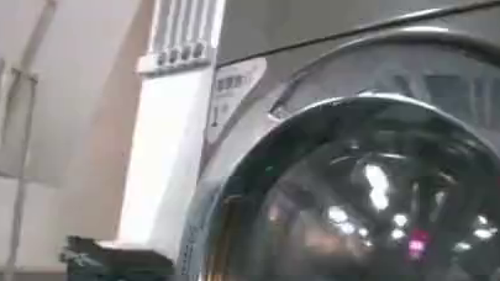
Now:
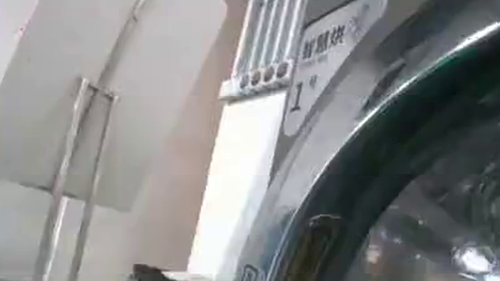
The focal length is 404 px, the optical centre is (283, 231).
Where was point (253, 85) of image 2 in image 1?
[171, 63]
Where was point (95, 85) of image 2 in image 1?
[18, 68]
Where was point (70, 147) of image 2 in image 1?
[0, 129]
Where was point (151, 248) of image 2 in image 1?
[75, 220]
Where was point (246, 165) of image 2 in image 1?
[169, 138]
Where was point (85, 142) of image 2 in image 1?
[13, 123]
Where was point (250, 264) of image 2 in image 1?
[192, 225]
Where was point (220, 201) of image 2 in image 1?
[145, 172]
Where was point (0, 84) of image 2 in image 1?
out of view
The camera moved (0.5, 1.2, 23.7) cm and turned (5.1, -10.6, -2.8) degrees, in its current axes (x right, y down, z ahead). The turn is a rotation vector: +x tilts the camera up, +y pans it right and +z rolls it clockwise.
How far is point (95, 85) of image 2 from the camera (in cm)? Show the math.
In image 1: (18, 68)
Lens distortion: small
Without the rotation = (18, 68) rotated by (-5.1, 10.6, 2.8) degrees = (126, 112)
Parallax in x = 126 - 95 = 31 px
Pixels from centre = 126 - 283 = -157 px
Depth = (focal length · move right - pixels from centre · move ahead) / parallax = (404 · 0.5 - (-157) · 23.7) / 31 = (202 - (-3720.9)) / 31 = 3922.9 / 31 = 126.5 cm
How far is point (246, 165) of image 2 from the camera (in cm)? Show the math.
In image 1: (169, 138)
Lens distortion: small
Without the rotation = (169, 138) rotated by (-5.1, 10.6, 2.8) degrees = (251, 174)
Parallax in y = 174 - 165 = 9 px, too small to triangulate
Depth ≈ 199.6 cm
